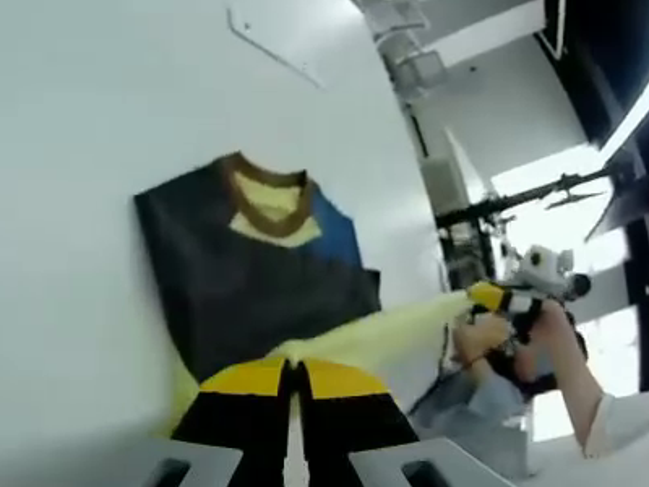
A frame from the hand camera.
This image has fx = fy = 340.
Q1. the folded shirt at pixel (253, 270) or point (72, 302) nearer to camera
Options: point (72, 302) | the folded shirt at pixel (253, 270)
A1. point (72, 302)

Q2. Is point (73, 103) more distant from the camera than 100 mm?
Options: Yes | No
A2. Yes

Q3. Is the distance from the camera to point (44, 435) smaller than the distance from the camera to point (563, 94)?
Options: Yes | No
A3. Yes

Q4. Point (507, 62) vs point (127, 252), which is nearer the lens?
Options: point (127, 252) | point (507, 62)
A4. point (127, 252)

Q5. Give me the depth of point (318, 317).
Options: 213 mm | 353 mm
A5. 353 mm

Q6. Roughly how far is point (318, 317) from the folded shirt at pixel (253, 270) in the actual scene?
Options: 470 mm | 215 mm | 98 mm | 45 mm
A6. 98 mm

